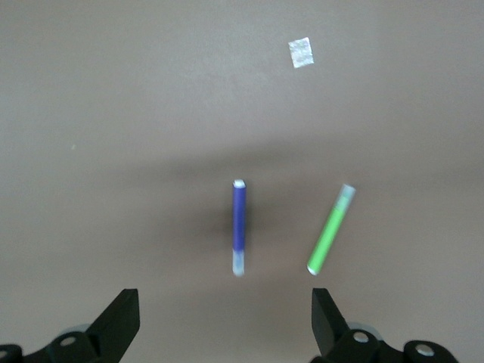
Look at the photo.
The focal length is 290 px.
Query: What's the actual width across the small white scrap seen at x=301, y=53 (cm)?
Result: 2.4 cm.
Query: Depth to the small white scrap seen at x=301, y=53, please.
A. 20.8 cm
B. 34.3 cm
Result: B. 34.3 cm
